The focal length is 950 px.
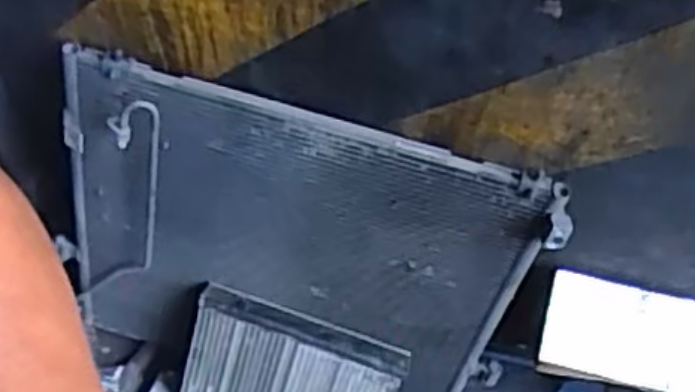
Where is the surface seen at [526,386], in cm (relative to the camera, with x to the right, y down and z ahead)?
(26.5, 28.2, 140.2)

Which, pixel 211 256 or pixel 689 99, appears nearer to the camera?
pixel 689 99

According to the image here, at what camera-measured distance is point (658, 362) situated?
1130mm

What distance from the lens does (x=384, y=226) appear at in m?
1.073

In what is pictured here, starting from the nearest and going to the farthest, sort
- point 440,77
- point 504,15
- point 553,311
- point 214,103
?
point 504,15
point 440,77
point 214,103
point 553,311

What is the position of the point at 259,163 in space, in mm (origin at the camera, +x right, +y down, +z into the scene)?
(-97, -35, 1037)

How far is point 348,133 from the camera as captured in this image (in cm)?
98.1

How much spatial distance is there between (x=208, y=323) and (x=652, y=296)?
553 mm

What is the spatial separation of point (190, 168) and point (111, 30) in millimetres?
181

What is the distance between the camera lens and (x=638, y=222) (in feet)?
3.302

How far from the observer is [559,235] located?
0.999 metres

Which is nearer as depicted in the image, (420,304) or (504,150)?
(504,150)

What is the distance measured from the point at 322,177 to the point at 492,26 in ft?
1.016

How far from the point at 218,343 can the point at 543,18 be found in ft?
2.138

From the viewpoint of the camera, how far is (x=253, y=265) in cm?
117.4

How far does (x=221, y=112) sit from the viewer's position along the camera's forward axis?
99.3 cm

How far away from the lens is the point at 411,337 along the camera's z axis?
119.7 cm

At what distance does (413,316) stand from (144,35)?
476mm

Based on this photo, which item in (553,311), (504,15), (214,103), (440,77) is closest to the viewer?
(504,15)

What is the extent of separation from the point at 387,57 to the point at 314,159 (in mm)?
175

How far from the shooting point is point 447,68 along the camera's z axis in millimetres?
865

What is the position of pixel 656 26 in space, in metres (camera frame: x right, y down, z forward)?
(0.236, -0.130, 0.733)

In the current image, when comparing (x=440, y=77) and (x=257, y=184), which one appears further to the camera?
(x=257, y=184)
